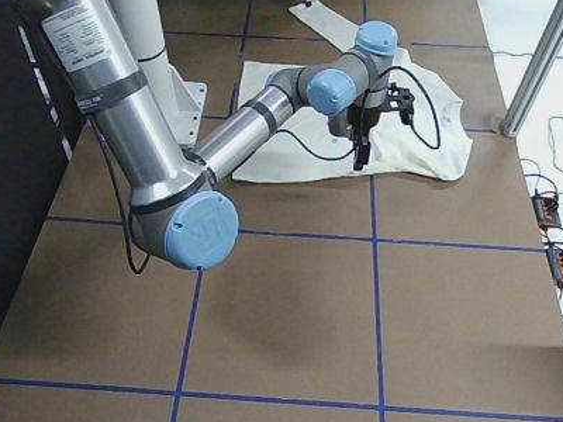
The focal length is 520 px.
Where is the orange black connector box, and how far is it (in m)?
(545, 207), 1.381 m
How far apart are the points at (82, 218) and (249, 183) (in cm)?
42.2
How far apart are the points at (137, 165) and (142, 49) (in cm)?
69.3
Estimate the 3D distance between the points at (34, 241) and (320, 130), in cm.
79.2
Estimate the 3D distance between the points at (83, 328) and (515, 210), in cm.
105.2
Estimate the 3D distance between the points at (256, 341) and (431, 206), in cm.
56.6
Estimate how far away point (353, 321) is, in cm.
111.5
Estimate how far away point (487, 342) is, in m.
1.084
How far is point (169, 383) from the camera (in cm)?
103.5
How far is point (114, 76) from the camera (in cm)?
63.3
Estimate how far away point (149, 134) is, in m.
0.675
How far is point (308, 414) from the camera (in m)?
0.999
